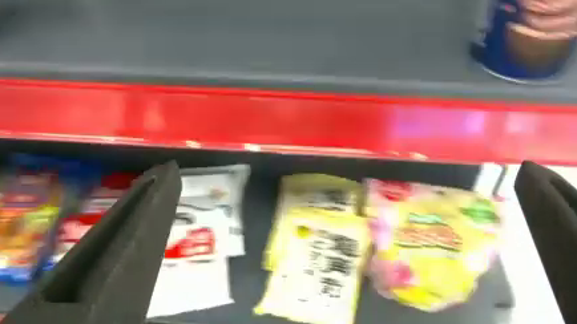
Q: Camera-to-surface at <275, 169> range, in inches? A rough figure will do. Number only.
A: 31
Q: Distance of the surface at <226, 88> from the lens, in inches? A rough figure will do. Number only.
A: 11
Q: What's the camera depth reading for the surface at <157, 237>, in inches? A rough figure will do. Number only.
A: 4
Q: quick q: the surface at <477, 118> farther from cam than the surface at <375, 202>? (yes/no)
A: No
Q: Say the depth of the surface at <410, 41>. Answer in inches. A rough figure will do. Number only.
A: 12
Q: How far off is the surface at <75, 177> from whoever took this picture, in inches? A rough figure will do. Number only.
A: 30
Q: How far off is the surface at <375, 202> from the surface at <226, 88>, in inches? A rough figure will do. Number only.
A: 13
